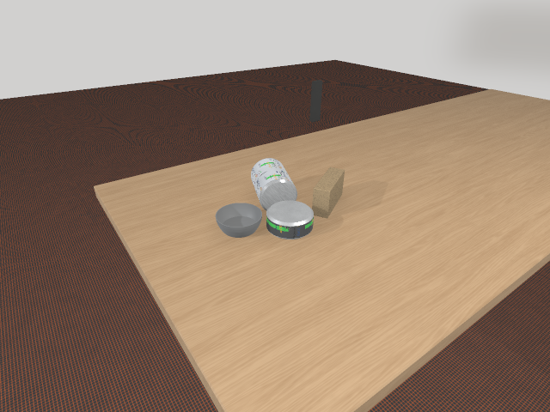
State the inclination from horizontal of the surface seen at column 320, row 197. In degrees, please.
90
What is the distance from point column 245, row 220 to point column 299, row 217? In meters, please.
0.109
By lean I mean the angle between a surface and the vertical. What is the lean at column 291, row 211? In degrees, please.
90
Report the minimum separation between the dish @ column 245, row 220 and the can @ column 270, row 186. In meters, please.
0.015
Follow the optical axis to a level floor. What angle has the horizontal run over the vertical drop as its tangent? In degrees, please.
59
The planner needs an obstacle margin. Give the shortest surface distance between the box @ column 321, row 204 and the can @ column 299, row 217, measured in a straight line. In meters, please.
0.019
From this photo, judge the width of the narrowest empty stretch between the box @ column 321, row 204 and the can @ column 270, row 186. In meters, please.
0.031
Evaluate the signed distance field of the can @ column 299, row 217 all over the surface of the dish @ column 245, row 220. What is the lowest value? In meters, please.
0.007
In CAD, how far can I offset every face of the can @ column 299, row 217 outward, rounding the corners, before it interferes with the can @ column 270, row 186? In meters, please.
0.005
